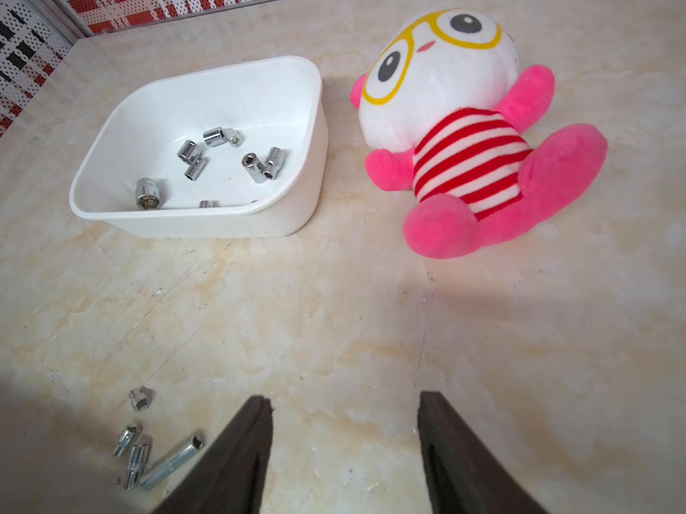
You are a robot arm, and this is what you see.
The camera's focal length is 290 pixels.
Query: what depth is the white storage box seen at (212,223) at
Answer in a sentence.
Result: The camera is 24.2 centimeters from the white storage box seen at (212,223).
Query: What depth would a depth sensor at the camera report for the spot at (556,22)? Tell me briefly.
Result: 30.8 centimeters from the camera.
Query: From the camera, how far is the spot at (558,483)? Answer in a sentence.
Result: The spot at (558,483) sits about 16.7 centimeters away.
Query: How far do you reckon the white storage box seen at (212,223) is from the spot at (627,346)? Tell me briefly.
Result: ~30.6 centimeters
